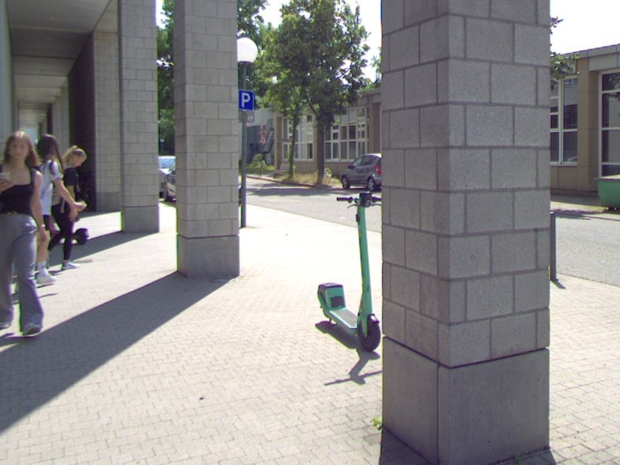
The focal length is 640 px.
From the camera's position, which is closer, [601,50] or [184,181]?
[184,181]

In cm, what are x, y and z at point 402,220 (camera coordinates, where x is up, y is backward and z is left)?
(6, -334, -49)

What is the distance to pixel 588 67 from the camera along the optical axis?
20.4 meters

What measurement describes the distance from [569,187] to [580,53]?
4.63m

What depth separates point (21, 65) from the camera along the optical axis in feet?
82.7

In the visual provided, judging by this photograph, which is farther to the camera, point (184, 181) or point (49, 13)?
point (49, 13)

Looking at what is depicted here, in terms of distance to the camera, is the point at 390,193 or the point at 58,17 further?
the point at 58,17

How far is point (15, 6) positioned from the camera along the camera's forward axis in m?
14.9

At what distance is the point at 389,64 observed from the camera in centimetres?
335

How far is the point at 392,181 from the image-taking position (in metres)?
3.38

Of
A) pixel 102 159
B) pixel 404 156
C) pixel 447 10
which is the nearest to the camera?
pixel 447 10

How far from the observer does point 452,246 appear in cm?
1122

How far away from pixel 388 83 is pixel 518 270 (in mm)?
5753

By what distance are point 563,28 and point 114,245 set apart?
9.58 metres

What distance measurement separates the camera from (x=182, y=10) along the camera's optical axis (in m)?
7.74

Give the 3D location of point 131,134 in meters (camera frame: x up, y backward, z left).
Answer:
(1.86, -12.78, 3.43)

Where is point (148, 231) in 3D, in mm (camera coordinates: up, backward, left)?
(52, -13095, 3137)

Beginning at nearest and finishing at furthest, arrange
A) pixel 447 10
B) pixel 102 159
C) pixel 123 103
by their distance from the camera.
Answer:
1. pixel 447 10
2. pixel 123 103
3. pixel 102 159

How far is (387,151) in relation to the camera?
3.41 m

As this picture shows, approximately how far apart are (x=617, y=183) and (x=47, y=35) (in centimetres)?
1637

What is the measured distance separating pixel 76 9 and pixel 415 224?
561 inches

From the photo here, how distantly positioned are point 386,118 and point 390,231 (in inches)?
23.0

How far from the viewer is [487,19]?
9.51ft
